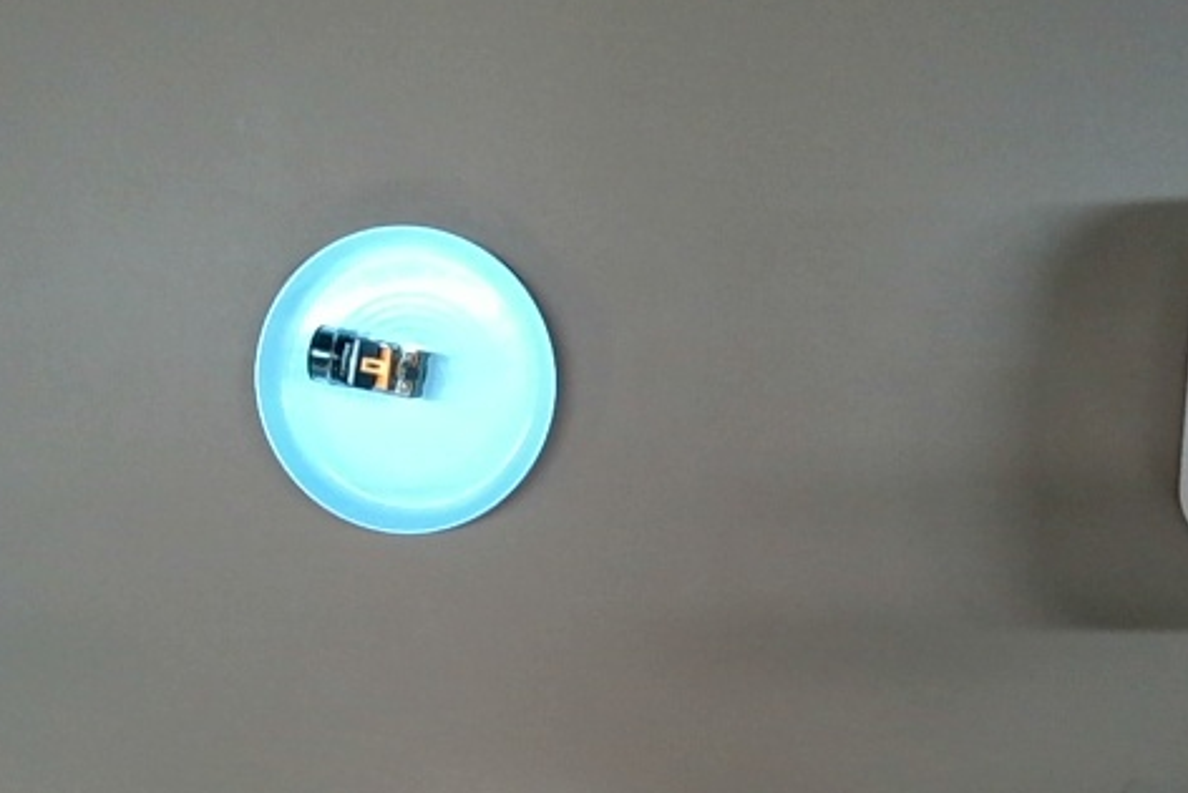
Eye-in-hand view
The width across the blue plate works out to 7.2 inches.
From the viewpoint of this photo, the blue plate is 24.2 inches away.
